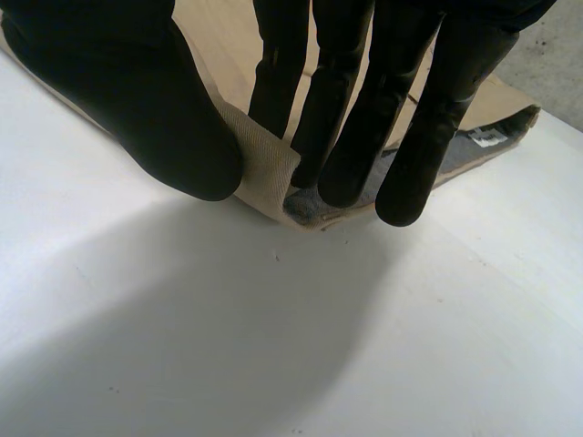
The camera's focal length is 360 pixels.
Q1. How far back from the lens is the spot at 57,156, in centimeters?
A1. About 13.6 centimeters.

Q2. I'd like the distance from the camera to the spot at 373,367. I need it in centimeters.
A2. About 11.6 centimeters.

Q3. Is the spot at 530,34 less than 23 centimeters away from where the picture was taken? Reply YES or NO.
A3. NO.

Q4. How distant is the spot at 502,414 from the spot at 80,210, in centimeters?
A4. Looks like 15.9 centimeters.

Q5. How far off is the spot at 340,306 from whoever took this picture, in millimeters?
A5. Maybe 129 millimeters.

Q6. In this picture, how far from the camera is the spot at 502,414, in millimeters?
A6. About 120 millimeters.

